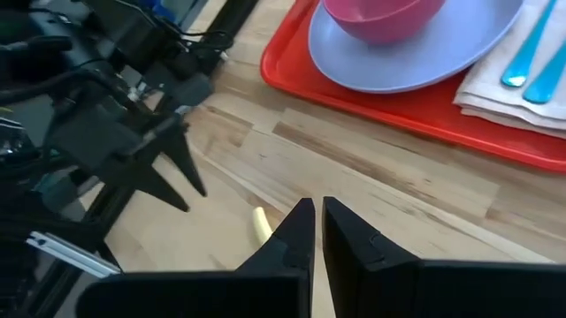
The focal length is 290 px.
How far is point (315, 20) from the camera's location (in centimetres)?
41.4

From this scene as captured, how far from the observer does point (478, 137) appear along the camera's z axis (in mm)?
281

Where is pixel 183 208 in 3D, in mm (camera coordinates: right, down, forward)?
(-109, 50, 301)

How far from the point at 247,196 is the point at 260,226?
60 millimetres

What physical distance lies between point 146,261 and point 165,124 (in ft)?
0.958

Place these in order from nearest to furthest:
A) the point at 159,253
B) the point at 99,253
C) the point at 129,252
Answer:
the point at 159,253, the point at 129,252, the point at 99,253

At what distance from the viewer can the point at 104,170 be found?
23.5 cm

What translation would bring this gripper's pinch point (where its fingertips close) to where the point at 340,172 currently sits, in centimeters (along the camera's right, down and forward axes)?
(5.3, -0.3, 23.6)

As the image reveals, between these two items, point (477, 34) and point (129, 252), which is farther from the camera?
point (129, 252)

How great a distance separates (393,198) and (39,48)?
13.03 inches

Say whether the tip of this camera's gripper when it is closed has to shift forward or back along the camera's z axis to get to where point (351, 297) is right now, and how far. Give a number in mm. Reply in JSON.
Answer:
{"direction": "back", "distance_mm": 42}

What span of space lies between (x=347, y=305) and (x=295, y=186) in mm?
297

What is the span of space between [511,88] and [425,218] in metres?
0.151

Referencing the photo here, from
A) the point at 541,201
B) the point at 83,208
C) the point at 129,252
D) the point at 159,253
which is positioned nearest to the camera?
the point at 541,201

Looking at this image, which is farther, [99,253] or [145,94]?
[145,94]

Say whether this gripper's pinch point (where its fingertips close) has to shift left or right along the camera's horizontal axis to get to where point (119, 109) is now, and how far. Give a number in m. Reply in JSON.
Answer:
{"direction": "left", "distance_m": 0.135}

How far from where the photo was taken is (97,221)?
1.757 feet

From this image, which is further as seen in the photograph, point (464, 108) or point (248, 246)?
point (248, 246)

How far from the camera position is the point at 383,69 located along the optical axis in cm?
35.8

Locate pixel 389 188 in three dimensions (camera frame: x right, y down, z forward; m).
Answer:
(0.111, 0.031, 0.309)

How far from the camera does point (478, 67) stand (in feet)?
0.963

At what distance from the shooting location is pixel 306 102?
1.358 feet

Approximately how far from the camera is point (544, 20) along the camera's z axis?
283 mm

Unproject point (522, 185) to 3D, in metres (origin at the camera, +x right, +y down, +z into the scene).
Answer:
(0.208, 0.023, 0.251)

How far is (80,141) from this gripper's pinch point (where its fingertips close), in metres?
0.192

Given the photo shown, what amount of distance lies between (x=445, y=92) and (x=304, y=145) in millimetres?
176

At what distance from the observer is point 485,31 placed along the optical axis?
0.305 metres
